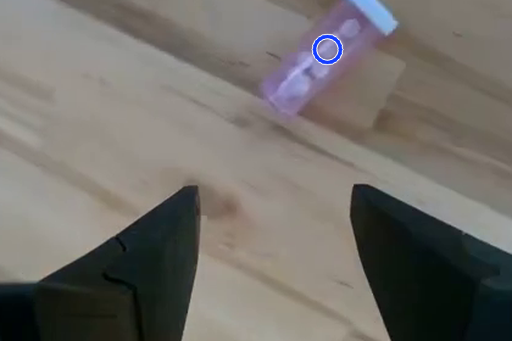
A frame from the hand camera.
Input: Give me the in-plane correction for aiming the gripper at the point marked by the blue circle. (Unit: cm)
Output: 2.9 cm right, 2.7 cm up.
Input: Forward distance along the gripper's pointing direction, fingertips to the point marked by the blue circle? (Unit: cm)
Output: 9.5 cm.
